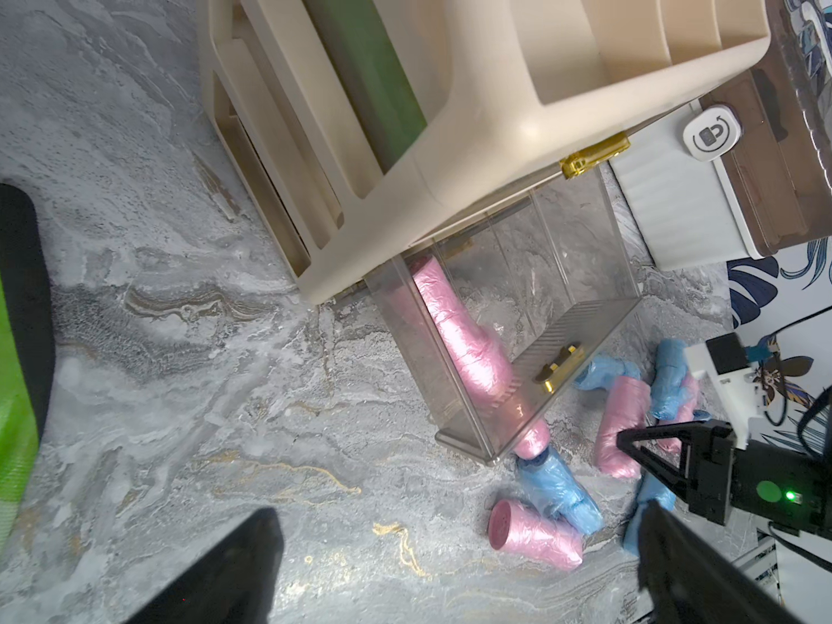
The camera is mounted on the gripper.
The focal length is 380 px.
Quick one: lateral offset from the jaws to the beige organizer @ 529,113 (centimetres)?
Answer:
1.5cm to the right
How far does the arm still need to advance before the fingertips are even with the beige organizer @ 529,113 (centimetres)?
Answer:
3.5cm
